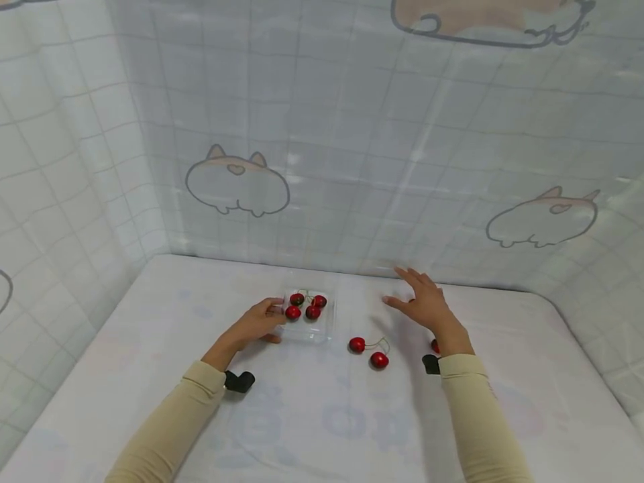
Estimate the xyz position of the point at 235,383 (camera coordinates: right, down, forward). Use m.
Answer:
(-0.140, 0.254, 0.494)

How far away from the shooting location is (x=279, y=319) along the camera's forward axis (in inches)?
23.38

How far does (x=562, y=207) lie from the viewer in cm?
61.2

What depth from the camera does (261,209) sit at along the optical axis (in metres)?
0.651

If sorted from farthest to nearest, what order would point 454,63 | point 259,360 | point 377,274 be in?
point 377,274, point 259,360, point 454,63

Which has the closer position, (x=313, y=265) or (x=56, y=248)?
(x=56, y=248)

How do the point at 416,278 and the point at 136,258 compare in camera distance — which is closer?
the point at 416,278

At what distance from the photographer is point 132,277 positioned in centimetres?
71.1

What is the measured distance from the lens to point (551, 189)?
22.71 inches

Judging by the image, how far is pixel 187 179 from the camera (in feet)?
2.009

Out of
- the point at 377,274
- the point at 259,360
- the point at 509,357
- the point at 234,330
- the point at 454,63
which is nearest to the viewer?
the point at 454,63

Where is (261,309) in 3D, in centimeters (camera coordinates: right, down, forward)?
(-11.8, 14.4, 59.4)

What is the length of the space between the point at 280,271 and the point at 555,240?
0.593 m

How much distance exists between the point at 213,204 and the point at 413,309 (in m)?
0.466

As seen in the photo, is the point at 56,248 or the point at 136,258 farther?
the point at 136,258

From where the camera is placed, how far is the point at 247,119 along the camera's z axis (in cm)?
51.0

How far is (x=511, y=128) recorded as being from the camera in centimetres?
49.7

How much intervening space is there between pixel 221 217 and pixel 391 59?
0.453 meters

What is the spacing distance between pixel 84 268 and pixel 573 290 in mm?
1027

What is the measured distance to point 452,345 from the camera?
1.634 feet

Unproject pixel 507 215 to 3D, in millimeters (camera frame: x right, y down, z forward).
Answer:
(359, -57, 632)

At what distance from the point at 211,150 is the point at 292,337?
16.99 inches

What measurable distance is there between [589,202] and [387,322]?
0.449 metres
